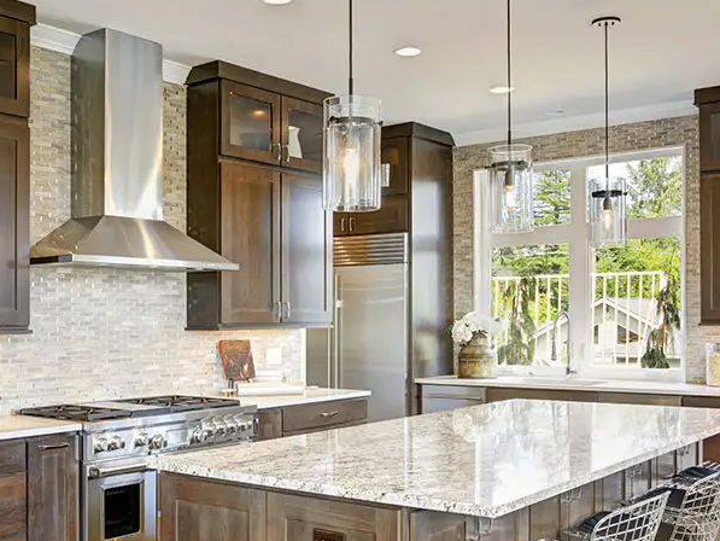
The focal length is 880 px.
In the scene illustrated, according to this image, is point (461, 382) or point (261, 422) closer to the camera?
point (261, 422)

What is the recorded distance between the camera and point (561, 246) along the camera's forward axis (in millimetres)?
7261

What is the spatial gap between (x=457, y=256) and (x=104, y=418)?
414 centimetres

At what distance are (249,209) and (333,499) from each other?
3.17 meters

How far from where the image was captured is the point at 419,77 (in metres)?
5.80

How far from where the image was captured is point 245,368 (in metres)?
5.73

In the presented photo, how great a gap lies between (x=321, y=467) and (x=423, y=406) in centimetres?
438

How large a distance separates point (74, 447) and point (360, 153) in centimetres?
208

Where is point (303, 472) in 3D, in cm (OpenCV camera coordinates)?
(-17, 61, 264)

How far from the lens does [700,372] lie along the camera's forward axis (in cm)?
646

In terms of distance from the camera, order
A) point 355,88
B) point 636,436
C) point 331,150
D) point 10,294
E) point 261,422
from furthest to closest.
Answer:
point 355,88 > point 261,422 > point 10,294 > point 636,436 > point 331,150

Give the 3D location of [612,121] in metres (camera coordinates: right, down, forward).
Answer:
(1.92, -1.13, 6.94)

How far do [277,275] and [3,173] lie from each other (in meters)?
2.00

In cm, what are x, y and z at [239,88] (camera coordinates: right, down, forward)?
(-75, -112, 547)

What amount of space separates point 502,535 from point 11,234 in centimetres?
271

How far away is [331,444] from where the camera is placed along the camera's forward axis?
3.25m

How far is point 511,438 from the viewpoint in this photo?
11.3 feet

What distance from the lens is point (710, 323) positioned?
20.4 ft

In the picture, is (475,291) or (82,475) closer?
(82,475)

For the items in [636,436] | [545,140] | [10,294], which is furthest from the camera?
[545,140]

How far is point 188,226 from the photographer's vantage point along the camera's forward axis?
541 cm

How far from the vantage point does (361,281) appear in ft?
23.9

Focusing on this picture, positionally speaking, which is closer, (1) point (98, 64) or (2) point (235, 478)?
(2) point (235, 478)
